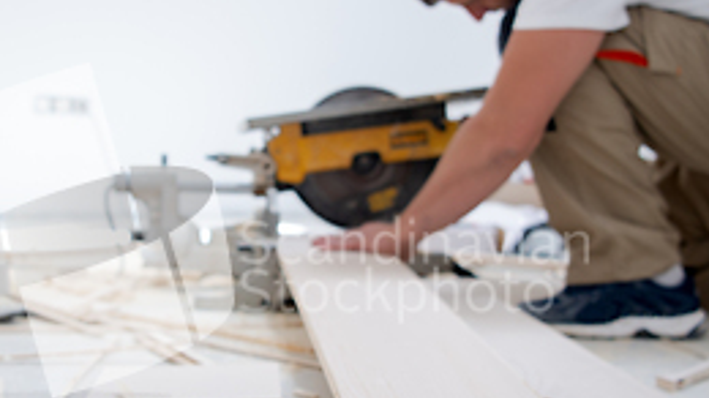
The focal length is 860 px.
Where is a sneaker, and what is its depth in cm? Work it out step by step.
Location: (623, 309)
Endpoints: (524, 309), (702, 309)
Size in the image = 702 - 524 = 178 px
Physical size ≈ 27.7 cm
Distance = focal length · physical size / size in the image = 860 · 27.7 / 178 = 133.8 cm
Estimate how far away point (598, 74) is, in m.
1.337
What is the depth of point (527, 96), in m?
1.281
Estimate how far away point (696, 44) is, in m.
1.294
